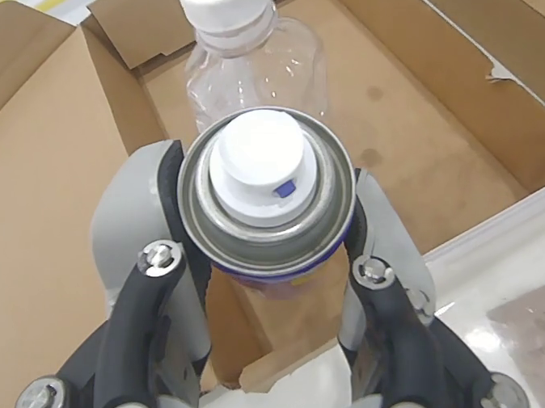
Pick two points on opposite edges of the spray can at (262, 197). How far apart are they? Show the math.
Actual size ≈ 4.6 cm
Opposite edges: (206, 254), (330, 130)
Size in pixels = √((330 - 206)² + (254 - 130)²) = 175 px
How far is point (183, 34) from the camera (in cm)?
35.6
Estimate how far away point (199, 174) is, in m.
0.10
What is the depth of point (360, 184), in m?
0.12
